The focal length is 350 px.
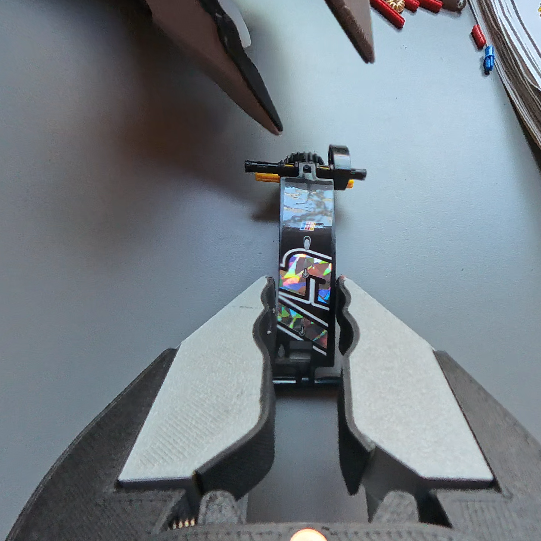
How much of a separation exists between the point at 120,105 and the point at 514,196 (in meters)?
0.22

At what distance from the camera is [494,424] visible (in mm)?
65

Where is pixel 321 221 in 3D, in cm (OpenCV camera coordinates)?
(2.3, -2.0, 15.0)

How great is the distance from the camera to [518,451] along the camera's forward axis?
0.06 metres

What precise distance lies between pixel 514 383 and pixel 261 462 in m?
0.14

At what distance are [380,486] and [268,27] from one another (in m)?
0.26

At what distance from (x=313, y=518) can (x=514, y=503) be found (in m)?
0.10

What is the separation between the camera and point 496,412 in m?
0.07

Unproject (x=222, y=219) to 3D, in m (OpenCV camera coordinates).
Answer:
(-0.023, -0.024, 0.183)

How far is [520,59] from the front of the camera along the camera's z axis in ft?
0.69

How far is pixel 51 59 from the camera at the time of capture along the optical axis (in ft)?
0.75

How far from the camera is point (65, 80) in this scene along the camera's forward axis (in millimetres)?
222

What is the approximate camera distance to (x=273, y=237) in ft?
0.58

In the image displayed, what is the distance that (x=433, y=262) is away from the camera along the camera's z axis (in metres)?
0.17

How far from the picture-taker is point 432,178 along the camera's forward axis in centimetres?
19.1

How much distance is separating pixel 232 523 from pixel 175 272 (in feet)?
0.43

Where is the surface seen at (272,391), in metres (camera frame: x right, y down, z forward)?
(0.001, 0.030, 0.082)
